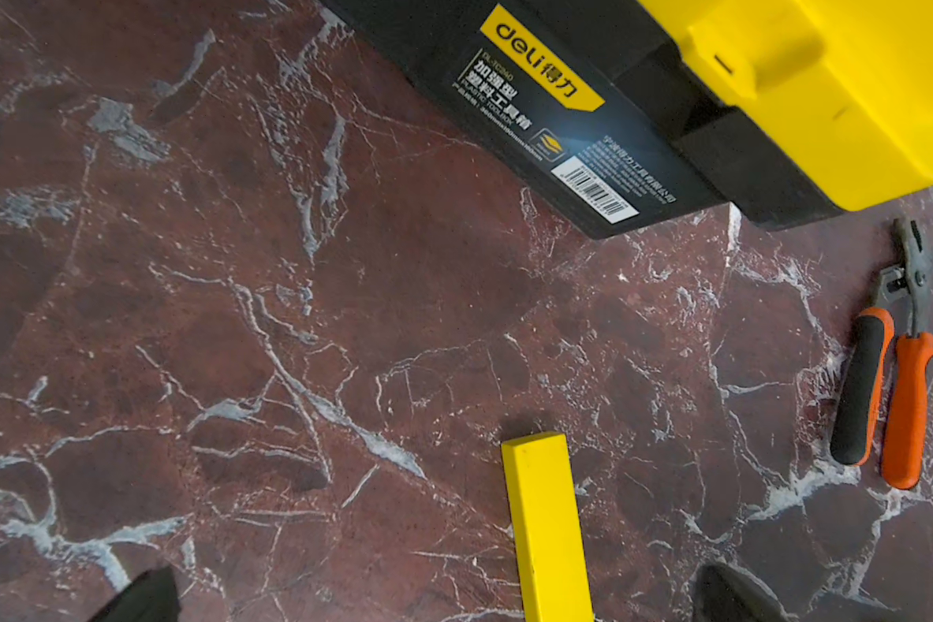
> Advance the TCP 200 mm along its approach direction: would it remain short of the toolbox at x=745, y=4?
No.
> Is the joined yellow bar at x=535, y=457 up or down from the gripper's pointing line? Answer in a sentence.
In the gripper's own frame, pointing straight at the joined yellow bar at x=535, y=457 requires the gripper to move down.
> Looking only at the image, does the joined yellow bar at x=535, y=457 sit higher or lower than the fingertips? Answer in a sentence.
The joined yellow bar at x=535, y=457 is higher in the image.
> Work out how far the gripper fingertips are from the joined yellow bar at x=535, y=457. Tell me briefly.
About 165 mm from the joined yellow bar at x=535, y=457.
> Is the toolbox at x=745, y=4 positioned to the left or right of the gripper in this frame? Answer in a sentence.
That's right.
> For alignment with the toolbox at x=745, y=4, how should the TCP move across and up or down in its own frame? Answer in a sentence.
To center the toolbox at x=745, y=4 on the tool axis, the gripper moves 85 mm to the right and 88 mm up.
